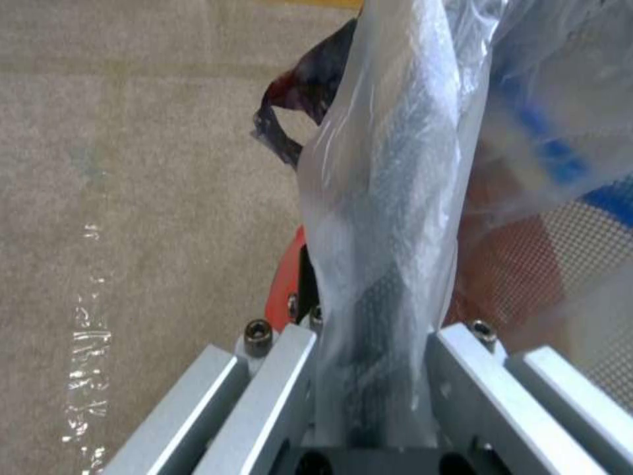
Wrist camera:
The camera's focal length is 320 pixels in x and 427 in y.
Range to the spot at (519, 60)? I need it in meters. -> 0.143 meters
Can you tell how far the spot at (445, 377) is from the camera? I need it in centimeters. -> 8.8 centimeters
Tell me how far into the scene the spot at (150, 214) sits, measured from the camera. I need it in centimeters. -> 49.2 centimeters
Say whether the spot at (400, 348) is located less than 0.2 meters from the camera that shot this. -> yes
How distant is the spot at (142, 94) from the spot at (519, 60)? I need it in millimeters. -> 635 millimeters
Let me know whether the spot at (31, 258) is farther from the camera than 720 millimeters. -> no
